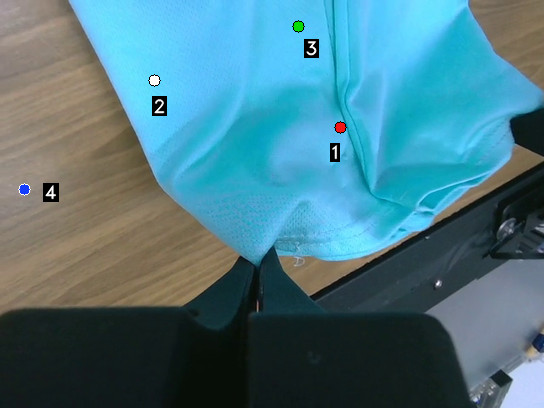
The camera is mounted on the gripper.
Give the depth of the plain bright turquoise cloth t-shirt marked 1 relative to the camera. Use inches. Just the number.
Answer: 7
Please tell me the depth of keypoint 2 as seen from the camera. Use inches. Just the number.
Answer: 6
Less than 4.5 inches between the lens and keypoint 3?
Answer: No.
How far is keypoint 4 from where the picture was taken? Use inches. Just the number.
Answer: 6
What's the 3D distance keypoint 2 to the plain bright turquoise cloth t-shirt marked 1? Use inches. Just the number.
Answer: 4
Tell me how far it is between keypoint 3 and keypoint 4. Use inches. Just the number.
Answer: 6
